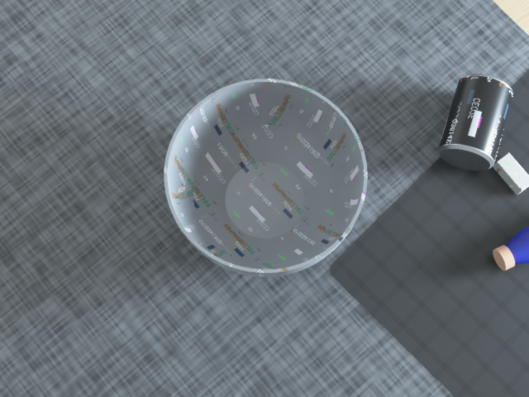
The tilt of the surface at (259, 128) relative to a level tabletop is 46°.
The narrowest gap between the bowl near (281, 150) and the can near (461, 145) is 12 centimetres.
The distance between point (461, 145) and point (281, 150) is 23 centimetres.
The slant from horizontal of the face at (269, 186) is 0°.
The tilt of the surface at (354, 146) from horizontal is 85°.
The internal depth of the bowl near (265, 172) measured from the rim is 12 centimetres.
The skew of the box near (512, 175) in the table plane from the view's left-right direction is 53°.
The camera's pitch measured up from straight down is 16°.
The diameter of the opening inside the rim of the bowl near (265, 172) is 24 centimetres.
